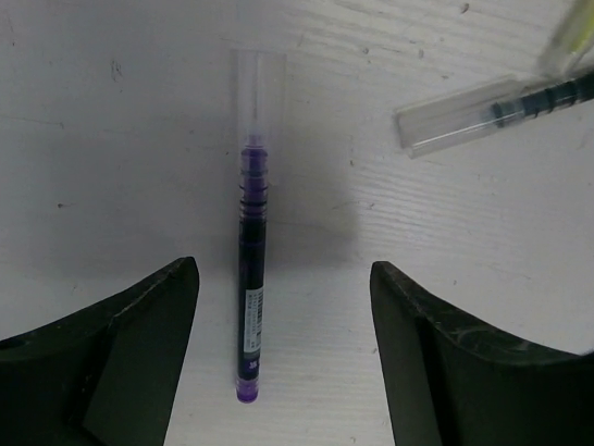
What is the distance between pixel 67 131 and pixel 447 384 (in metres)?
0.133

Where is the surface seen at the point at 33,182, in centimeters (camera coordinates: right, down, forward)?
(-9.0, -1.4, 14.4)

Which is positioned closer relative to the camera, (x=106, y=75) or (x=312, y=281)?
(x=106, y=75)

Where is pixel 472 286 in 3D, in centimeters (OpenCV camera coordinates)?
(7.4, 2.7, 17.9)

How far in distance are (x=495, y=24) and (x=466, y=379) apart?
121 mm

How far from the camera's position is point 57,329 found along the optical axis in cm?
8.5

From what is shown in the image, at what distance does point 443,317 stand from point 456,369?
24 millimetres

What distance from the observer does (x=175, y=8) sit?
127 mm

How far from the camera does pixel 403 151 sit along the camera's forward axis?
0.499 feet

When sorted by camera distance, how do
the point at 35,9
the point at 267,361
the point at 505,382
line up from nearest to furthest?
the point at 505,382 → the point at 35,9 → the point at 267,361

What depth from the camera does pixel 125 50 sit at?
0.131m

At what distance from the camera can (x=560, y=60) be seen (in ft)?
0.473

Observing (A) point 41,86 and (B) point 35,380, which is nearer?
(B) point 35,380

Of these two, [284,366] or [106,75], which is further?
[284,366]

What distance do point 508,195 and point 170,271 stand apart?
127mm

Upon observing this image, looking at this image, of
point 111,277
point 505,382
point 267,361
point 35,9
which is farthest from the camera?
point 267,361

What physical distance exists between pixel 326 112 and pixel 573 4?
0.087 m

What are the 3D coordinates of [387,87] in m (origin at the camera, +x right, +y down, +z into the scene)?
(0.030, -0.045, 0.143)

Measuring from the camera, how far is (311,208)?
15.8 centimetres

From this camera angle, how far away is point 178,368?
131mm

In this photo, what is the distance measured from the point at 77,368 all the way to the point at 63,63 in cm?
10.1

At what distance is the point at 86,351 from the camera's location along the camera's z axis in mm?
75

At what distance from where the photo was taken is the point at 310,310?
0.176 meters
